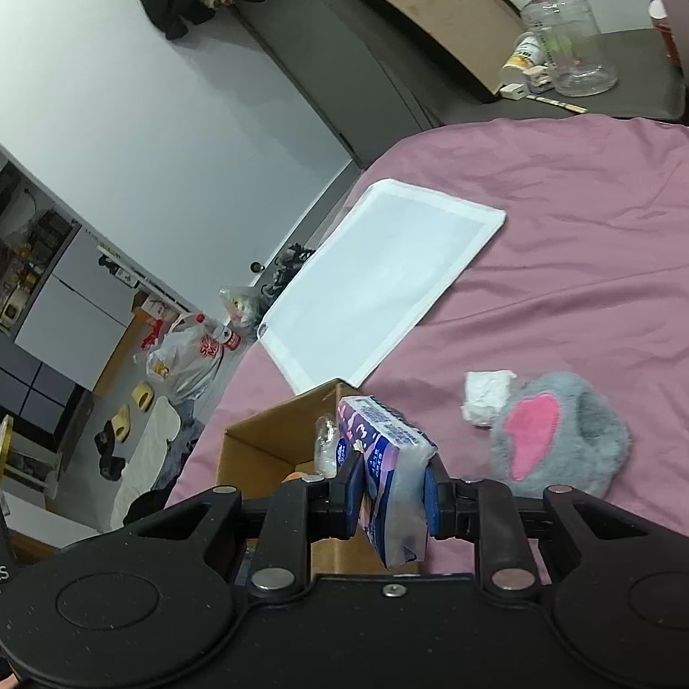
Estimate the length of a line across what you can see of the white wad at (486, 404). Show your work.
True size ≈ 4.3 cm
Edges: (484, 428), (491, 371)
Size in pixels = √((491 − 484)² + (428 − 371)²) = 57 px
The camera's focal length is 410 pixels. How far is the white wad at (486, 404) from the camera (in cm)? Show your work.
Depth = focal length × true size ÷ size in pixels = 410 × 4.3 ÷ 57 = 30.9 cm
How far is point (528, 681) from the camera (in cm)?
3.6
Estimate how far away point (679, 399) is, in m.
0.234
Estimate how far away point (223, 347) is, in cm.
149.2
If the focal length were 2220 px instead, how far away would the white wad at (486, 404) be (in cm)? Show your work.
Depth = focal length × true size ÷ size in pixels = 2220 × 4.3 ÷ 57 = 167.5 cm
